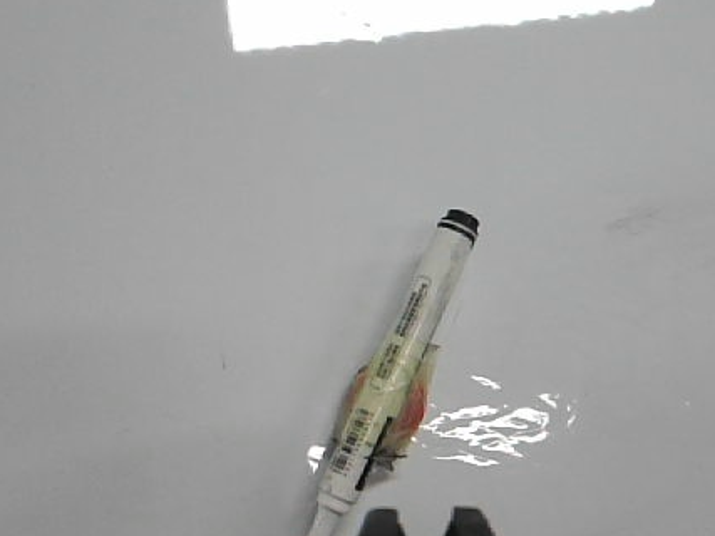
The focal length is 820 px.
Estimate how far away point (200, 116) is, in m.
0.30
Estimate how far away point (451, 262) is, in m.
0.29
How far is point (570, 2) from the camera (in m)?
0.34
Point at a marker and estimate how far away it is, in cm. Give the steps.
Pixel: (380, 399)
Endpoints: (364, 379), (405, 399)
Size in pixels = sqrt((405 - 364)^2 + (399 - 379)^2) = 46 px
Real size ≈ 1.6 cm
Depth = focal length * real size / size in pixels = 820 * 1.6 / 46 = 28.5 cm
